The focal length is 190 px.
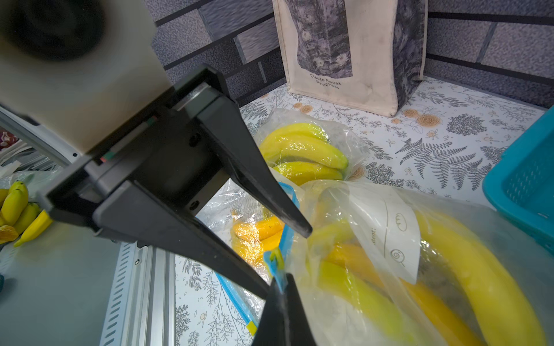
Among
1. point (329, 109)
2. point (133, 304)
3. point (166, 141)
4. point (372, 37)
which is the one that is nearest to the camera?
point (166, 141)

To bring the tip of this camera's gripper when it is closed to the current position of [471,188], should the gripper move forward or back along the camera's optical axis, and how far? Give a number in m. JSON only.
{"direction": "forward", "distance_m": 0.204}

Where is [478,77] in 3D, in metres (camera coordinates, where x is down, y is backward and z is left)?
(-0.209, -0.446, -0.458)

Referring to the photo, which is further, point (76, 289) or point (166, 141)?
point (76, 289)

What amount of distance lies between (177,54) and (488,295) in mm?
765

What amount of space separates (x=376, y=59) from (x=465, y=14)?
0.720 ft

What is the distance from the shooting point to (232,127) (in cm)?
10.3

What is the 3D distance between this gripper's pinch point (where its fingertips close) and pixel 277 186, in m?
0.046

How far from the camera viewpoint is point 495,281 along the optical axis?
14.8cm

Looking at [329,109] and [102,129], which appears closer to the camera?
[102,129]

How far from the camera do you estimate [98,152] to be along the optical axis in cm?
8.4

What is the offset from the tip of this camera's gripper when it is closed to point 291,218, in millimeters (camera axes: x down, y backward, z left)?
(-27, -17, -6)

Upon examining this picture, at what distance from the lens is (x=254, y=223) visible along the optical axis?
0.335m

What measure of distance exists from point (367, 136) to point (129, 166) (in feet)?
1.441

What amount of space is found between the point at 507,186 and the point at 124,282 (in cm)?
58.4

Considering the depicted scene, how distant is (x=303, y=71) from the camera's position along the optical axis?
552 millimetres

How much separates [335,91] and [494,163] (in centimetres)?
34.3

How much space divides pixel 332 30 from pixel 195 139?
0.419 meters

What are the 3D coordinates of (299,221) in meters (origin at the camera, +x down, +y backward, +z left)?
(0.025, -0.112, -0.012)

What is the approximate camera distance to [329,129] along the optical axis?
1.147 feet

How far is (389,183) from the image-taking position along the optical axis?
34.3 cm

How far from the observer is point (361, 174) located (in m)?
0.373

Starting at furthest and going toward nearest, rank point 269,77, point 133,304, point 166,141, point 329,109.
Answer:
point 269,77 > point 329,109 > point 133,304 > point 166,141

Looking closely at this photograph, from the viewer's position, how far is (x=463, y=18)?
16.47 inches

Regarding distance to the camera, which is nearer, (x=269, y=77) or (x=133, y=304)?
(x=133, y=304)

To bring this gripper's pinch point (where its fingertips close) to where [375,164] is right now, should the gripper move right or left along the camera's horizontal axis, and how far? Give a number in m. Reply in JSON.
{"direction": "right", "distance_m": 0.186}

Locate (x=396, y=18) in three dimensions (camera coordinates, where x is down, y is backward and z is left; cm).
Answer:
(-25.8, -34.3, -20.7)
